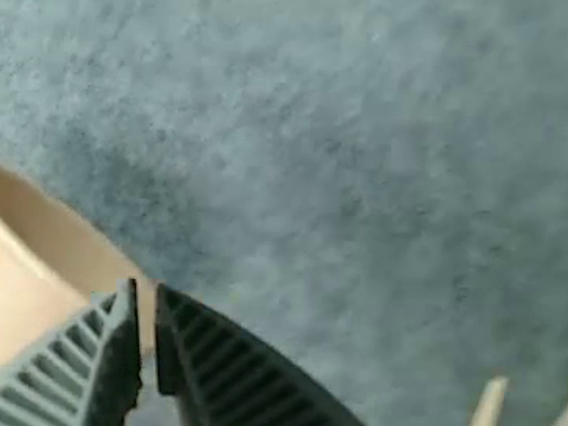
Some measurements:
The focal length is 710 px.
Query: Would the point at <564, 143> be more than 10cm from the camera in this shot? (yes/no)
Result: Yes
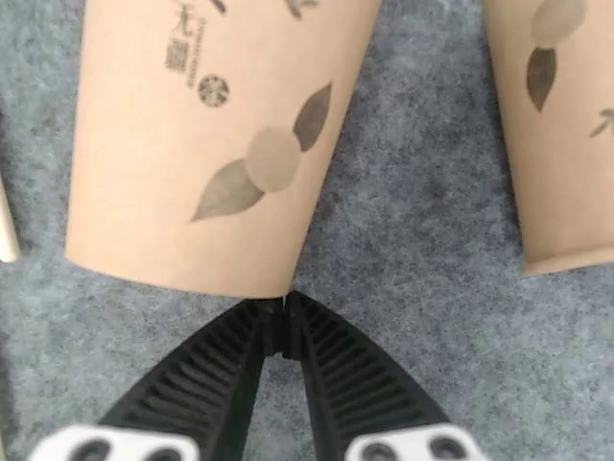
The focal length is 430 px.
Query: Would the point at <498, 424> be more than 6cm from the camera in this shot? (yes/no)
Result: Yes
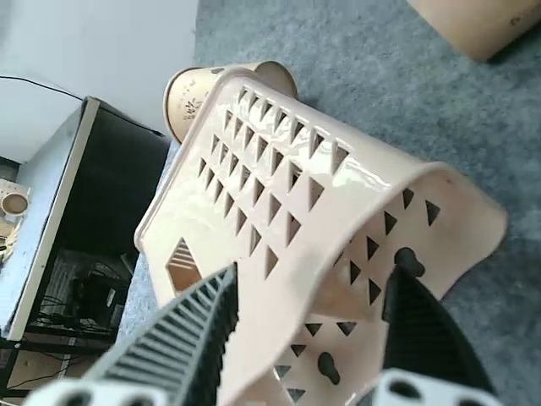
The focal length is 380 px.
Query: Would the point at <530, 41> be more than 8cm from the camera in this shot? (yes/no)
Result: Yes
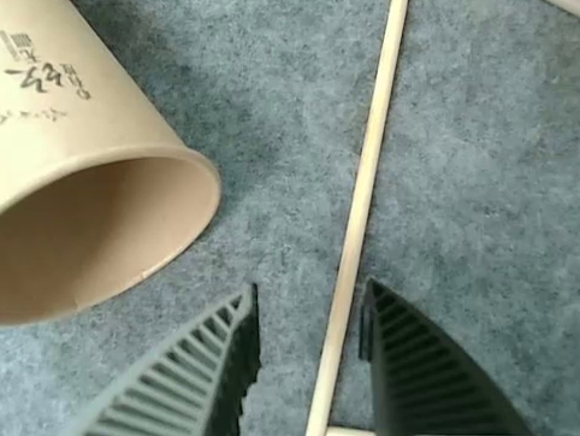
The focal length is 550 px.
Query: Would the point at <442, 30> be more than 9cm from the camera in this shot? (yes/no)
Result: Yes
